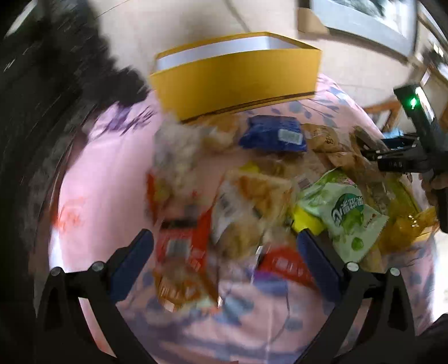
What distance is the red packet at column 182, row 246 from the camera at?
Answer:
approximately 163 millimetres
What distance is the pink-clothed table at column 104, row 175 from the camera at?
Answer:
approximately 281 millimetres
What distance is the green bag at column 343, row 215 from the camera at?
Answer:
approximately 149 millimetres
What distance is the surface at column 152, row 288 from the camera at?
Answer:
approximately 166 millimetres
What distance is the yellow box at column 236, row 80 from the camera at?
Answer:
approximately 264 millimetres
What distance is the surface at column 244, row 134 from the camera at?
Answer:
approximately 232 millimetres
